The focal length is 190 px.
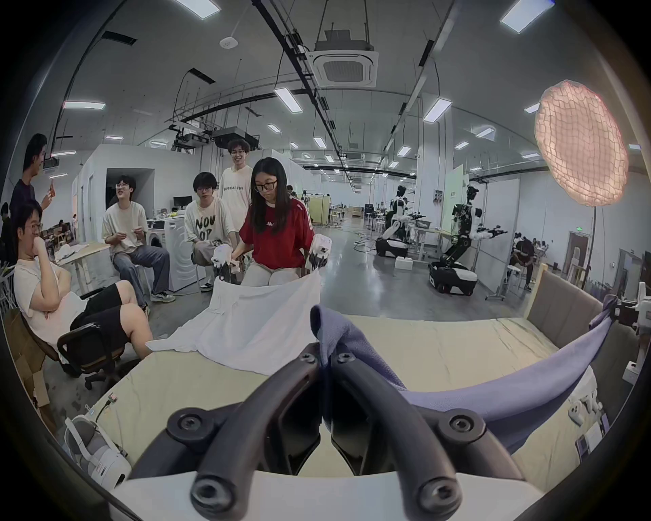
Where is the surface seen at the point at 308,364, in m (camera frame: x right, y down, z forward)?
(-0.008, 0.048, 0.081)

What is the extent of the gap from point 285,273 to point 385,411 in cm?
118.6

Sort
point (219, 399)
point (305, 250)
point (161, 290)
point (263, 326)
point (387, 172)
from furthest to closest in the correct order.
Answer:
point (387, 172), point (161, 290), point (305, 250), point (263, 326), point (219, 399)

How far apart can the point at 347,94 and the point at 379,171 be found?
3.084 m

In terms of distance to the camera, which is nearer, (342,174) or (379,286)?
(379,286)

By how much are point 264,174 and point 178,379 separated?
103.2cm

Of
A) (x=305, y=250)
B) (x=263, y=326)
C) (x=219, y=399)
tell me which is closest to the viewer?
(x=219, y=399)

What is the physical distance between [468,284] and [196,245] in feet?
10.516

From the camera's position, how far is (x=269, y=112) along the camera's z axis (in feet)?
17.650

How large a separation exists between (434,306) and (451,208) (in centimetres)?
268.7

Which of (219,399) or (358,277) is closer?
(219,399)

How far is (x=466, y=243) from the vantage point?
2.219 metres

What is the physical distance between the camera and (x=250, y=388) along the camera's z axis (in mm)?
473

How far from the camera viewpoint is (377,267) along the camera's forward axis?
332.1 centimetres

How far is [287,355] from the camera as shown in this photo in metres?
0.644

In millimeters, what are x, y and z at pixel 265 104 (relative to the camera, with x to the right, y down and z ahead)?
(-2050, -5358, 4927)

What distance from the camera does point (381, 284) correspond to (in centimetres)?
262.0

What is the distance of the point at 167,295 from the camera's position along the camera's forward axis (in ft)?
5.200

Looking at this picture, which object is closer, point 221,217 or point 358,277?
point 221,217

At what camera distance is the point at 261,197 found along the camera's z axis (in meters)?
1.079

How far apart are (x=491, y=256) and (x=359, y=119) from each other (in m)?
6.255

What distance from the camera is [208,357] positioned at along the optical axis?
559 mm

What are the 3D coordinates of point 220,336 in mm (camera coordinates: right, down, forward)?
(-440, 316, 686)
